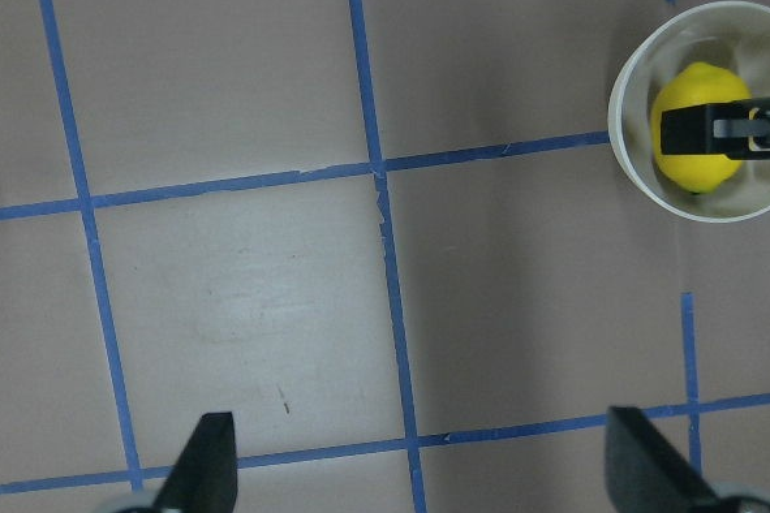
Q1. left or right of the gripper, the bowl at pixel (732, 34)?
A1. From the hand's current position, the bowl is to the right.

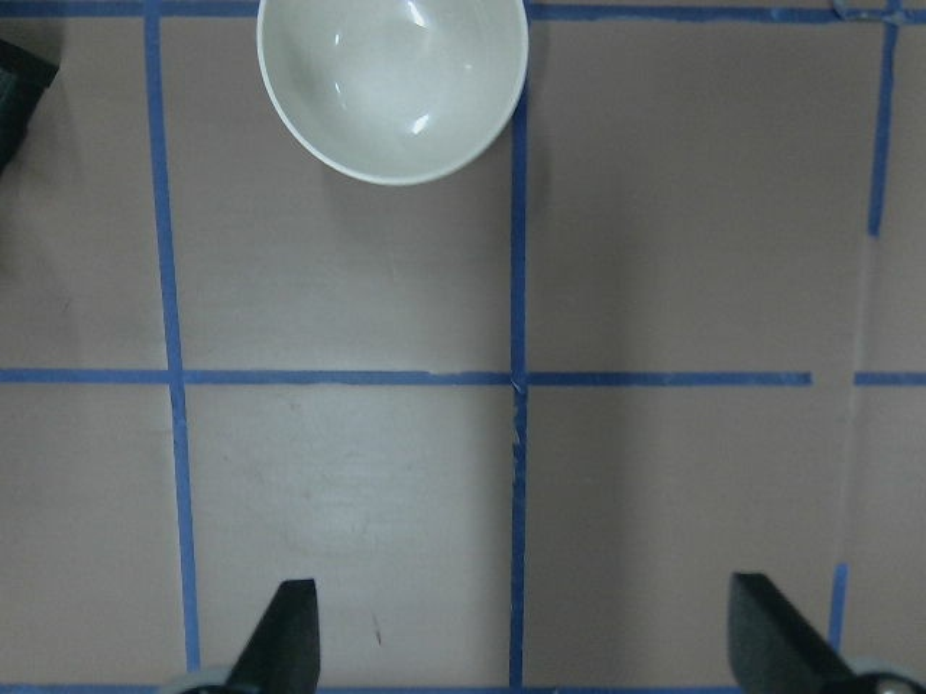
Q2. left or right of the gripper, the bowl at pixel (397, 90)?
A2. From the hand's current position, the bowl is to the left.

